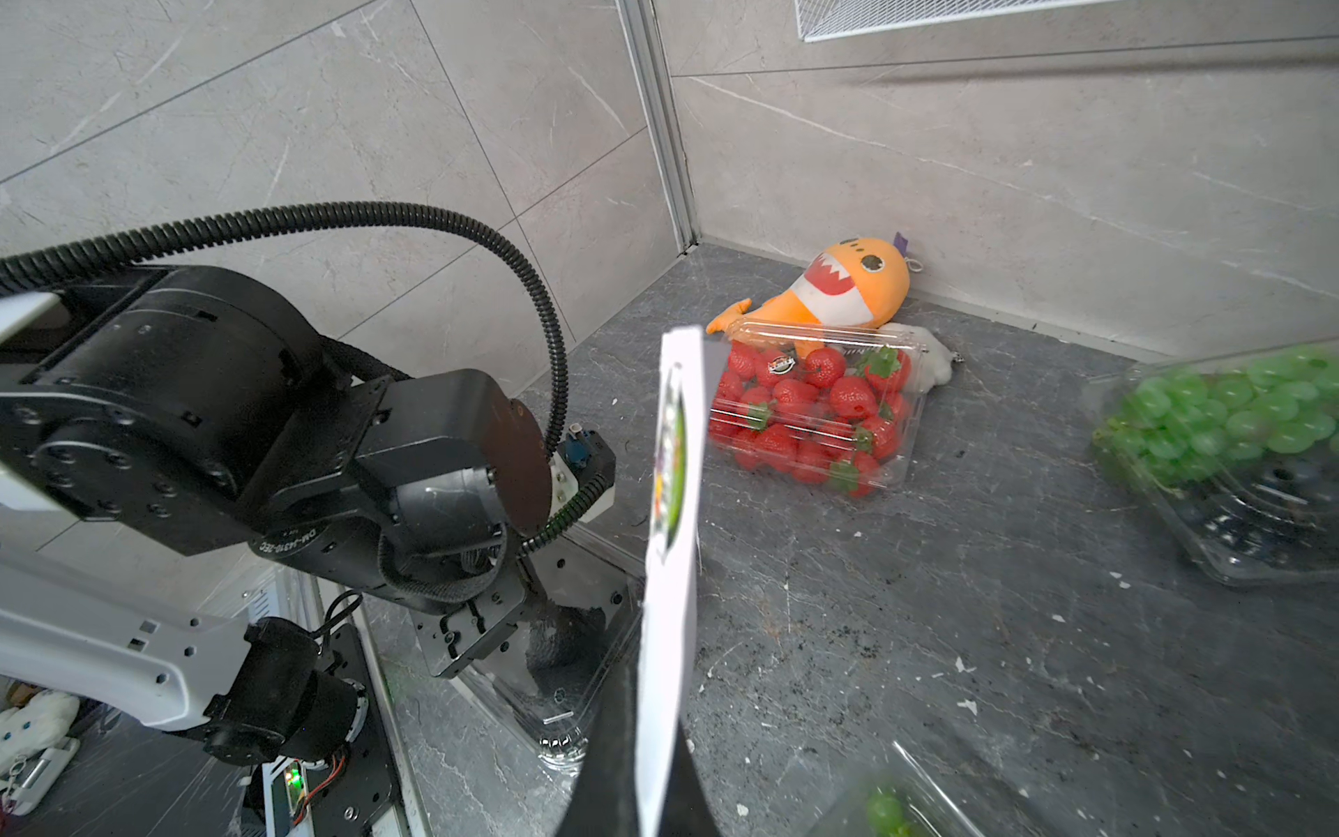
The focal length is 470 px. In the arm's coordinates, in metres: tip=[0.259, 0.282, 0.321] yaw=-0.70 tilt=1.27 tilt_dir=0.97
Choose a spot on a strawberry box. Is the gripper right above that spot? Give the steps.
Strawberry box: at (816, 405)
Where the gripper would land: below the picture
Error right in the picture ≈ 0.096 m
Error up in the picture ≈ 0.296 m
Picture right, in the arm's axes = (cos(yaw), sin(yaw)) = (cos(-0.70), sin(-0.70)) = (0.765, -0.644)
Picture up, in the arm's axes = (-sin(yaw), cos(yaw)) = (0.644, 0.765)
Move = error right × picture right + error up × picture up = 0.096 × (0.765, -0.644) + 0.296 × (0.644, 0.765) = (0.264, 0.165) m
New position = tip + move = (0.259, 0.282) + (0.264, 0.165) = (0.523, 0.447) m
Distance to move = √(0.264² + 0.165²) = 0.311 m
Lined up (within 0.02 m)? 0.311 ≥ 0.02, so no
